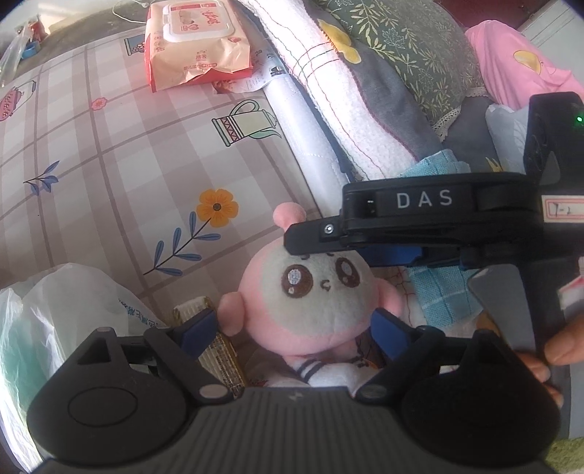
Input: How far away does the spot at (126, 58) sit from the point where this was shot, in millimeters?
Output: The spot at (126, 58) appears at a camera distance of 231 mm.
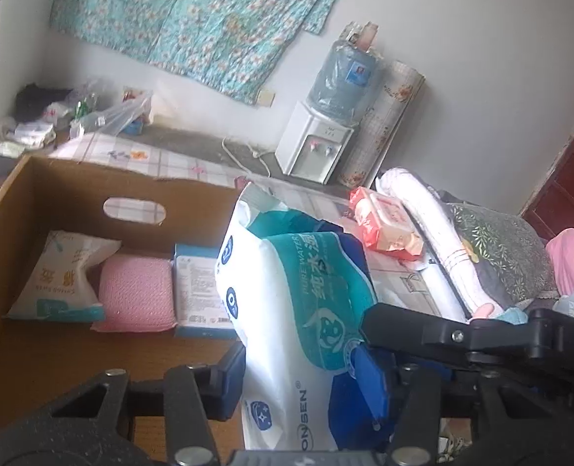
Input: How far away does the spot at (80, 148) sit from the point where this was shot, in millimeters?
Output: The spot at (80, 148) appears at a camera distance of 607 mm.
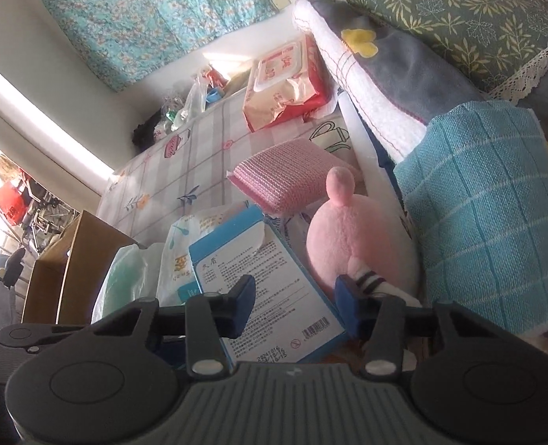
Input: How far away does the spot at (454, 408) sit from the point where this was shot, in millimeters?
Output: The spot at (454, 408) appears at a camera distance of 38 mm.
